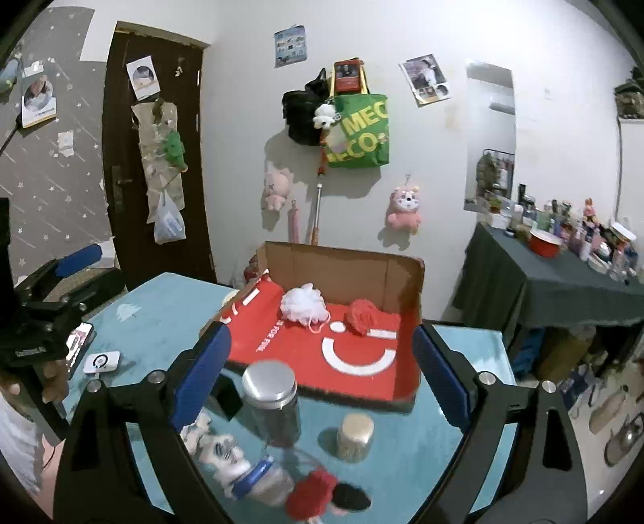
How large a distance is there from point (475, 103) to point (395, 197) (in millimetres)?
753

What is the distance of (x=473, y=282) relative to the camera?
110.5cm

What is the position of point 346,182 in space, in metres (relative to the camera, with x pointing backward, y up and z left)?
(-1.356, 0.418, -0.150)

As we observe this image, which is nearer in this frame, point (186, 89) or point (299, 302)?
point (299, 302)

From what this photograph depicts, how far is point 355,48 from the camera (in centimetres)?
101.8

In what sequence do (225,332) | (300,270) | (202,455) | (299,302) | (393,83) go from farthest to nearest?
(393,83) → (300,270) → (299,302) → (202,455) → (225,332)

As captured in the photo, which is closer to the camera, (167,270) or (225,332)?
(225,332)

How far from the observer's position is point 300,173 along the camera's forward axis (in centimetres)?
142.1

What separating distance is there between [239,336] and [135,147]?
4.369ft

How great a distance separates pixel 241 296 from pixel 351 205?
103.5 cm

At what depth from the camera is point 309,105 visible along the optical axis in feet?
3.406

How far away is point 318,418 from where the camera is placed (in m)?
0.301

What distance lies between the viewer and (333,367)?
391 millimetres

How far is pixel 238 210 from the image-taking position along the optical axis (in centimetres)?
166.2

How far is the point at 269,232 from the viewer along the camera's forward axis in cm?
164.3

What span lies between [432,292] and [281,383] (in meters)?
1.416

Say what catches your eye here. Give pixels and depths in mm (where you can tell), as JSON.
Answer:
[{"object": "plush doll", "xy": [258, 472]}, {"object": "cluttered dark-clothed table", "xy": [564, 290]}, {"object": "silver-lidded jar", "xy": [272, 399], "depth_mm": 206}, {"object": "red hat", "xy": [318, 496]}, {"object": "white pouf", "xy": [303, 302], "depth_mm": 481}, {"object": "phone", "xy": [81, 343]}]

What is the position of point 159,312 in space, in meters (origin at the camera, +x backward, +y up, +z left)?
(-0.518, -0.139, 0.401)
